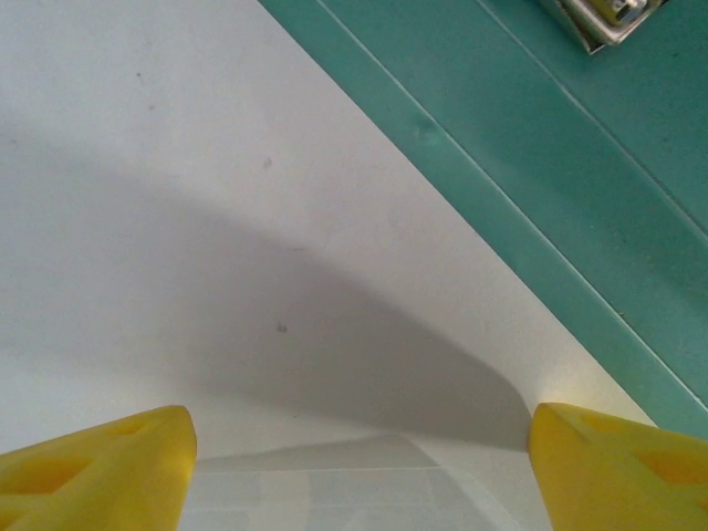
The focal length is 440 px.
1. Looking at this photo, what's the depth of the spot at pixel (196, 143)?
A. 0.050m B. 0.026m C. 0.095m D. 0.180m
C. 0.095m
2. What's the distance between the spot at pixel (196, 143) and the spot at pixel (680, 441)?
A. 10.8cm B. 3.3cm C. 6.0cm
A. 10.8cm
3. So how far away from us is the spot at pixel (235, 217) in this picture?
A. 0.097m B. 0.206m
A. 0.097m
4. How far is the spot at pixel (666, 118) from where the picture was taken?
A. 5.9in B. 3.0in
B. 3.0in
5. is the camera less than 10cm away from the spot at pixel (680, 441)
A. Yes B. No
A. Yes
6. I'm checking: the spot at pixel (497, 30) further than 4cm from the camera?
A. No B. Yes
B. Yes
